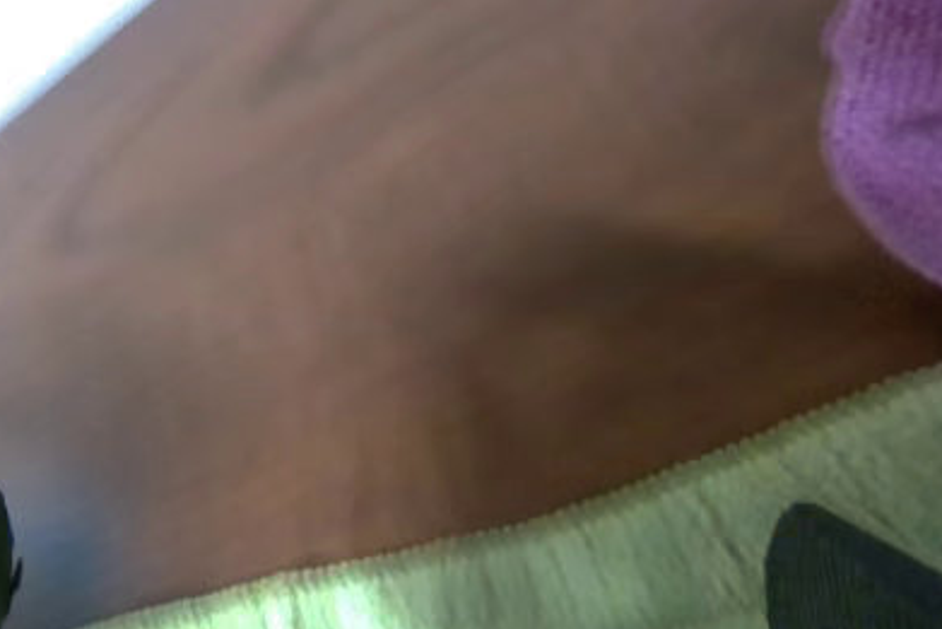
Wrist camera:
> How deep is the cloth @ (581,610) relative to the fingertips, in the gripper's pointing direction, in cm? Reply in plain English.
Measured along the approach axis, the fingertips are short of the cloth @ (581,610) by 2.9 cm.
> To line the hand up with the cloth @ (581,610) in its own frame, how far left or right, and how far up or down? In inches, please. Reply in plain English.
The alignment correction needed for the cloth @ (581,610) in the gripper frame is 1.4 in to the right and 1.6 in down.
